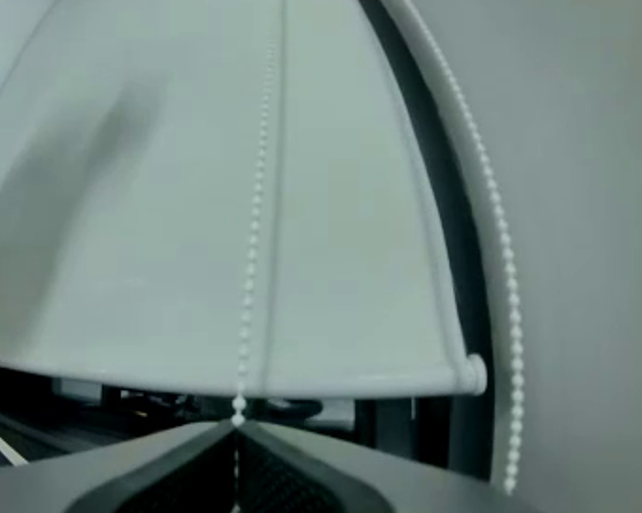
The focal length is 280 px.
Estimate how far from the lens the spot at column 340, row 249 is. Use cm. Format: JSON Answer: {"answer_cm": 21.9}
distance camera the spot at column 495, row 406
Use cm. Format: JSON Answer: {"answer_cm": 18.0}
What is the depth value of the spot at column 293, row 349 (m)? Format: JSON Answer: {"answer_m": 0.198}
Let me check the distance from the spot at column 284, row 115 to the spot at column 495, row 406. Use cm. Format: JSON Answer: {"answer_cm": 28.9}
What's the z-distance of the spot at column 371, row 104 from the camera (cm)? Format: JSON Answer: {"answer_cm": 25.2}
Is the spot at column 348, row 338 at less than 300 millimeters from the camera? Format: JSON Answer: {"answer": true}
